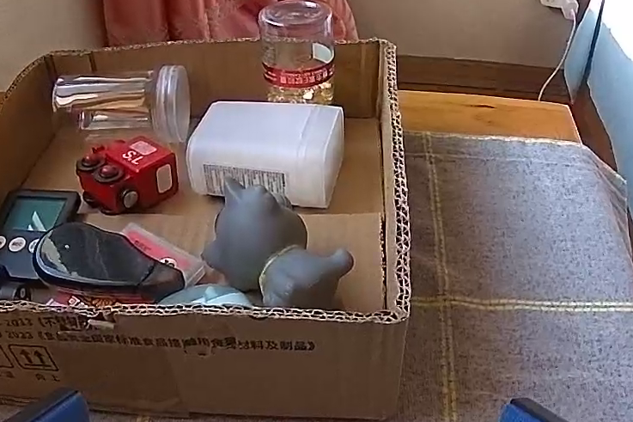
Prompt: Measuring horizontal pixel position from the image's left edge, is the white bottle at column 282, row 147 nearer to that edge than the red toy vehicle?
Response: No

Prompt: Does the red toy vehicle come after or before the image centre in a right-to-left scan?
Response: After

